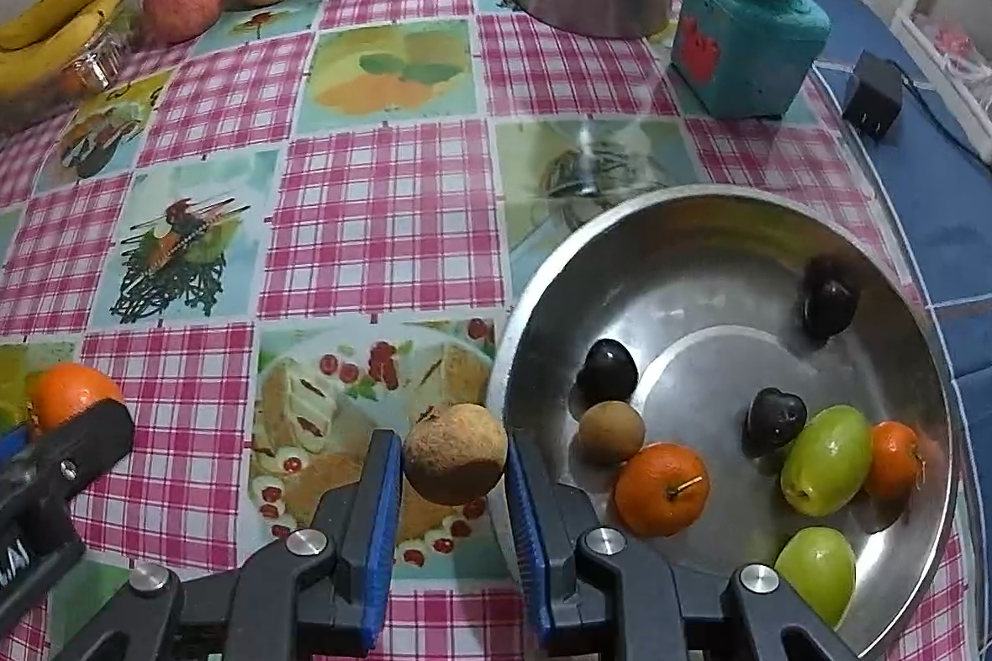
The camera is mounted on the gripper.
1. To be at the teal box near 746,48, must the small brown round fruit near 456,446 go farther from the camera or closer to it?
Farther
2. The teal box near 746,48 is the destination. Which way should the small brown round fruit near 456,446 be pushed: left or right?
Right
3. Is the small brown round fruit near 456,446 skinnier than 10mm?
No
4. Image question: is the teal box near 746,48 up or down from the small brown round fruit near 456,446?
Up
